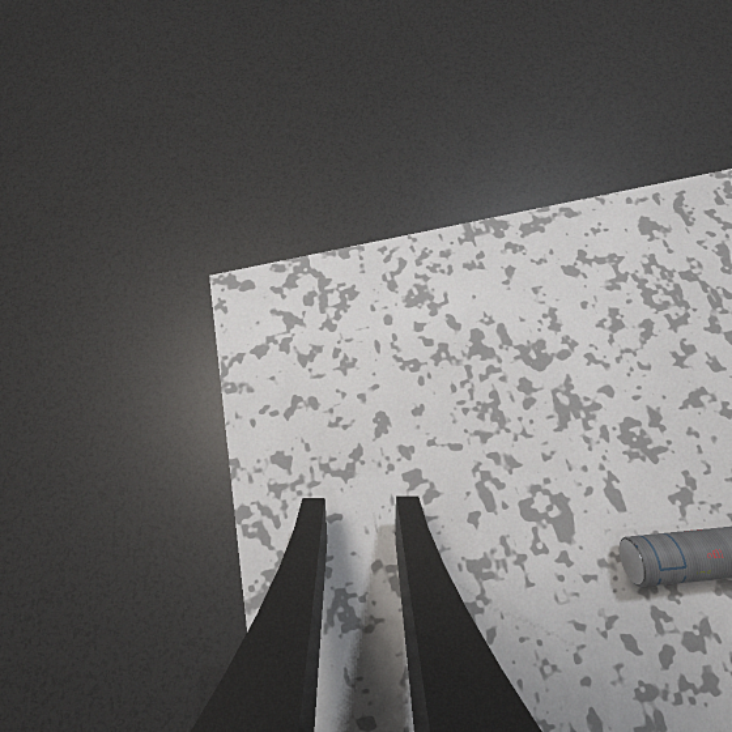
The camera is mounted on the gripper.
to reach the battery seen at (677, 557) the gripper should move how much each direction in its frame
In inches, please. Format: JSON Positive means left and up and forward.
=> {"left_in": -2.7, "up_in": -0.1, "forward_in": -0.4}
Forward gap along the gripper's pointing direction between gripper tips and the spot at (30, 30) (inches)? Format: JSON
=> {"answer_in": 5.4}
How would the gripper need to translate, in its own coordinates, for its tips to touch the spot at (141, 465) (inches)? Format: JSON Positive means left and up and forward.
=> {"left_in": 2.3, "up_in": 0.1, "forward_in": 0.7}
Teleop check — nudging the hand 2 in forward, would it still be short of the spot at (645, 211)? Format: JSON
=> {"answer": true}
Using the camera on the wrist, should the hand be nudged up or down to point right at the spot at (30, 30)? Format: JSON
=> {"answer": "up"}
Is the spot at (645, 211) to the gripper's left or to its right? Format: JSON
=> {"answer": "right"}
How far is the spot at (30, 30) displaced sideways from the gripper fingers (inches)? Format: JSON Positive means left.
=> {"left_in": 5.1}
